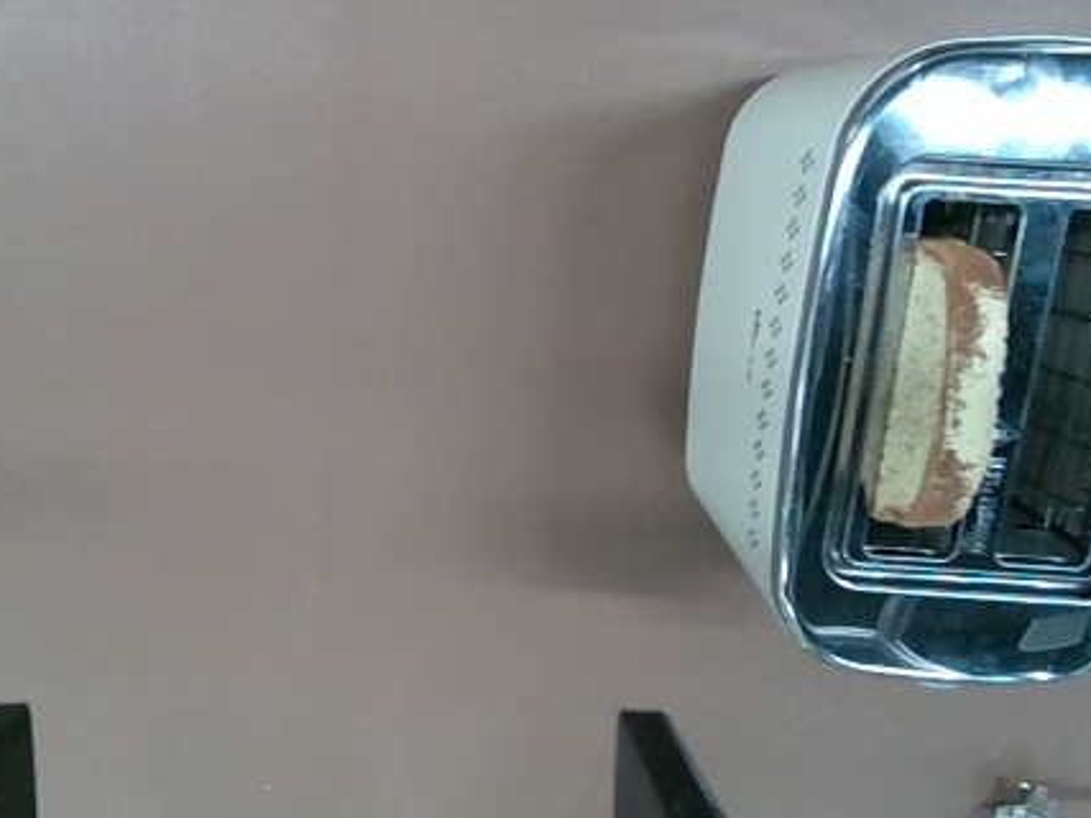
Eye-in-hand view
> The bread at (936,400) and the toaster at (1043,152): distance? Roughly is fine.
0.10 m
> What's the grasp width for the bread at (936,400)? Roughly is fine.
0.04 m
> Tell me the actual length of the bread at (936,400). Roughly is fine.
0.11 m
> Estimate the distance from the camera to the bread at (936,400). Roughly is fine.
0.35 m
